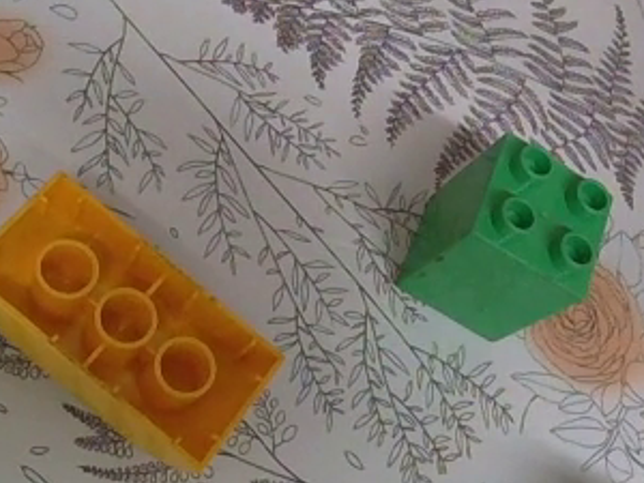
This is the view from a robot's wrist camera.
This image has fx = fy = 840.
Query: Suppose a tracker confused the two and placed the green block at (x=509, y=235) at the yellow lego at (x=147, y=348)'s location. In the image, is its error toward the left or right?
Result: left
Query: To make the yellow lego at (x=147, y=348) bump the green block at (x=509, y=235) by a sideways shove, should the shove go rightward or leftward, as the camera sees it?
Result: rightward
